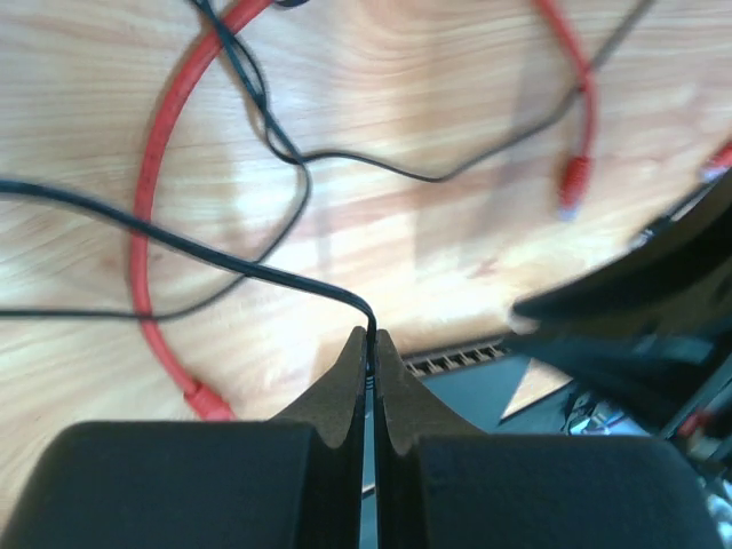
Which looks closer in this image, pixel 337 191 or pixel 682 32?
pixel 337 191

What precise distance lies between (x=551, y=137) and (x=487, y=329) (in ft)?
0.465

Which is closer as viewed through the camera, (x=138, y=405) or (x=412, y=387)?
(x=412, y=387)

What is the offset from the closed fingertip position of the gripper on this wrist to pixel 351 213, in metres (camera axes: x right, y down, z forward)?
(-0.009, -0.051, 0.060)

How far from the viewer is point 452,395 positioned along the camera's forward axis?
0.997 feet

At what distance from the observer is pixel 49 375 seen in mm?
178

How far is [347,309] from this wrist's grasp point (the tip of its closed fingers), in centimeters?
9.4

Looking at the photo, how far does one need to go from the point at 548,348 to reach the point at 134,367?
0.186 m

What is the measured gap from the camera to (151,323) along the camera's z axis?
185 millimetres

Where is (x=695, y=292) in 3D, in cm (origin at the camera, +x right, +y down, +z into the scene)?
(10.8, 0.5, 14.8)

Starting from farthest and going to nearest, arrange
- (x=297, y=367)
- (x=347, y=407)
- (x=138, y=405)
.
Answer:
(x=297, y=367) > (x=138, y=405) > (x=347, y=407)

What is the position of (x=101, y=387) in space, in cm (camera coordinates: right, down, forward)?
(-11.9, 4.8, 19.3)

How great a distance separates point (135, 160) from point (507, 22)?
0.534 ft

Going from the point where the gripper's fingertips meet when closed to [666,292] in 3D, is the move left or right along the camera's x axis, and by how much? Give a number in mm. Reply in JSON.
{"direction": "right", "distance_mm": 109}

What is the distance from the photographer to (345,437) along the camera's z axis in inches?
2.63

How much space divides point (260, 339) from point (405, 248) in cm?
8.8

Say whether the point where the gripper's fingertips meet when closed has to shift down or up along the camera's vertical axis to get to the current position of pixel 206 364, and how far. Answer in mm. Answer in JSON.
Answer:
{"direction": "down", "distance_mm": 21}

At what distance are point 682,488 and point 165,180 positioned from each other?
6.64 inches

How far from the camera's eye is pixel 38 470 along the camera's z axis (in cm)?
3.1

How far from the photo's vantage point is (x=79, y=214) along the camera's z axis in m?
0.152

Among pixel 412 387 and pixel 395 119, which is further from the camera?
pixel 395 119

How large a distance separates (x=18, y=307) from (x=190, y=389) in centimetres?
7.9

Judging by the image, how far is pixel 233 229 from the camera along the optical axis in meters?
0.184

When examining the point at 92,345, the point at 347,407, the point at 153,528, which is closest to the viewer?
the point at 153,528

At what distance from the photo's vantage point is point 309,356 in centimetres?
24.9

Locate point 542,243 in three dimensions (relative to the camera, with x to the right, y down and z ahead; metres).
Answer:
(0.114, -0.024, 0.302)

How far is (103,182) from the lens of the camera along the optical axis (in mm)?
150
